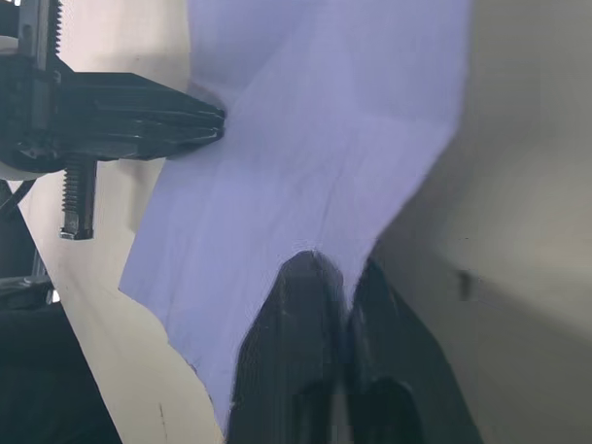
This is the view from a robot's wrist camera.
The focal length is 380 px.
Prompt: Judging from the image, how far is the paper at (301, 135) from point (194, 173)? Measure in centimeters. Number only.
Response: 6.3

Prompt: Find the depth of the paper at (301, 135). Measure in centimeters. Number only.
Response: 11.5

Prompt: Can you tell me whether point (194, 173) or point (578, 340) is closer to the camera?
Response: point (578, 340)

Prompt: closer one? point (212, 95) / point (301, 69)
Response: point (301, 69)

Prompt: Is point (544, 160) in excess of 10 centimetres from the lens?
Response: no

